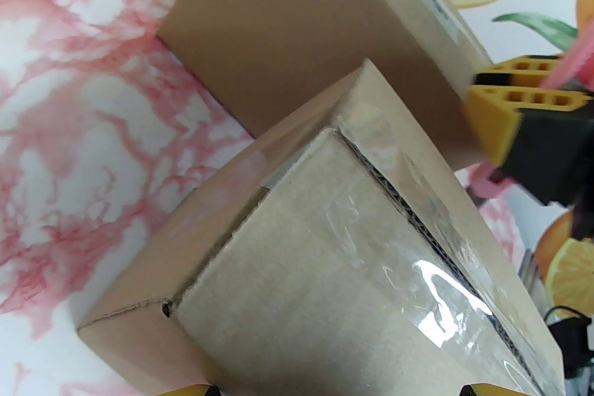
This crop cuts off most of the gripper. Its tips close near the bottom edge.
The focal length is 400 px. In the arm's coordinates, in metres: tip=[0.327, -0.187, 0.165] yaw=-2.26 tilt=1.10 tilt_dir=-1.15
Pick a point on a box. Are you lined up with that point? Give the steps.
Box: pixel (332, 280)
Going straight down, the gripper lands at: (318, 393)
Error right in the image ≈ 0.001 m
Error up in the image ≈ 0.029 m
Image right, in the arm's axes = (cos(yaw), sin(yaw)) = (cos(-2.26), sin(-2.26)) = (-0.636, -0.772)
Image up, in the arm's axes = (-sin(yaw), cos(yaw)) = (0.772, -0.636)
Move = error right × image right + error up × image up = 0.001 × (-0.636, -0.772) + 0.029 × (0.772, -0.636) = (0.022, -0.019) m
Target = tip + move = (0.327, -0.187) + (0.022, -0.019) = (0.349, -0.206) m
Distance to move = √(0.022² + (-0.019)²) = 0.029 m
Lined up (within 0.02 m)? 0.029 ≥ 0.02, so no
